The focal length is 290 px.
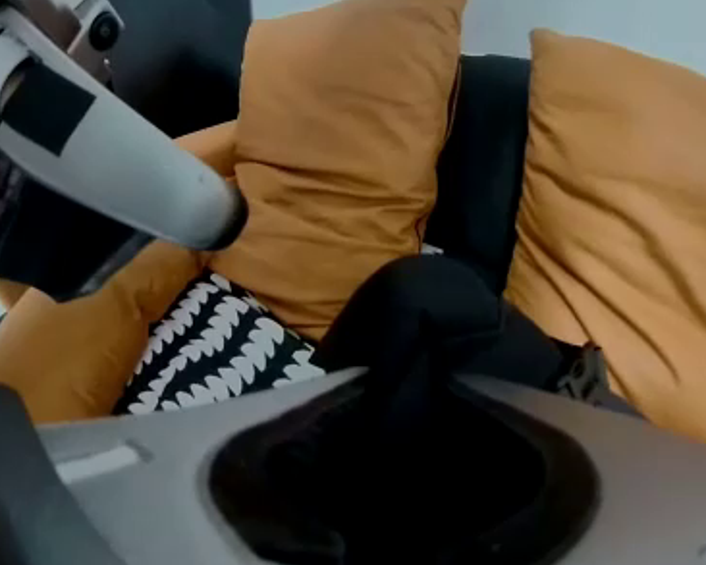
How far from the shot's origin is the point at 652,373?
16.3 cm

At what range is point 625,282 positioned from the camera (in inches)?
6.95

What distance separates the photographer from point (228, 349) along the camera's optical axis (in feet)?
1.064

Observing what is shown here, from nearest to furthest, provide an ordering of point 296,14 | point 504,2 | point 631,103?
point 631,103, point 504,2, point 296,14

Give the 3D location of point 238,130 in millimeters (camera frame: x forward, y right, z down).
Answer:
(424, -193, -235)

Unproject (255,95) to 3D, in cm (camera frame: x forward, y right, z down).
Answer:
(38.7, -16.0, -27.5)

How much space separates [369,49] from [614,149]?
290mm

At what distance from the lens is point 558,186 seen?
0.675ft

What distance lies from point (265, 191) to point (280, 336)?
19.7 centimetres

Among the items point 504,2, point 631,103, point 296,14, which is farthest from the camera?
point 296,14

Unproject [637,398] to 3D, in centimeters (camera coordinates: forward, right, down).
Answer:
(17.0, 22.5, 11.0)

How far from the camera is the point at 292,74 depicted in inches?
13.52

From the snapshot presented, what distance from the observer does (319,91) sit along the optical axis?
325 mm

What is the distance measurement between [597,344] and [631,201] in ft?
0.407

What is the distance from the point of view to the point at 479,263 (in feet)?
1.341

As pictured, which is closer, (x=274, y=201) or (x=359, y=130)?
(x=359, y=130)

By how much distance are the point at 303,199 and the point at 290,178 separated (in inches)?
1.52

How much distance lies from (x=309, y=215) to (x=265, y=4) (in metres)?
0.584

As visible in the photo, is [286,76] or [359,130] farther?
[286,76]

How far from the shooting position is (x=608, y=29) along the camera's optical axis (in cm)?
18.4

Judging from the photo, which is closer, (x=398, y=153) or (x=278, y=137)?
(x=398, y=153)

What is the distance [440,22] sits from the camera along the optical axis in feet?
0.805

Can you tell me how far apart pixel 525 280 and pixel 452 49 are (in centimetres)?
28.7
